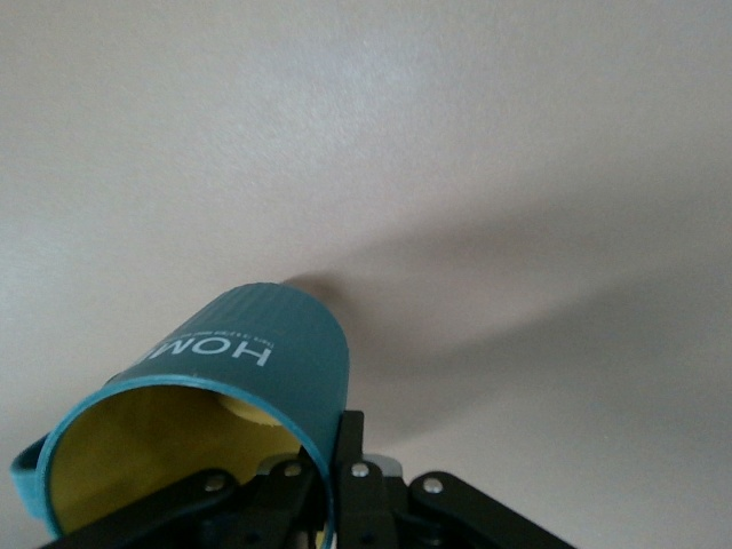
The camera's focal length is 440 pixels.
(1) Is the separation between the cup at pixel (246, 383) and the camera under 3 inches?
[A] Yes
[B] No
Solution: B
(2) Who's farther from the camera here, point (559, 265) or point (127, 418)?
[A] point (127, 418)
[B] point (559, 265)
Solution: B
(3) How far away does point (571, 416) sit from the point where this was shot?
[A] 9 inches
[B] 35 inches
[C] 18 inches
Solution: A
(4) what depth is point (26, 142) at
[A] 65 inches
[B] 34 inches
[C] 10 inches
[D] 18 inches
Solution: C
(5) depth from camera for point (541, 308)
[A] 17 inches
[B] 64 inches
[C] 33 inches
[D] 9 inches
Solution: D
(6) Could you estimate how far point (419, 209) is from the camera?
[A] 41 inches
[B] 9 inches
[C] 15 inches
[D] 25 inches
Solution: B
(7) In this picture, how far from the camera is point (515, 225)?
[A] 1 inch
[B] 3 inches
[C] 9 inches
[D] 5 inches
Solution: C
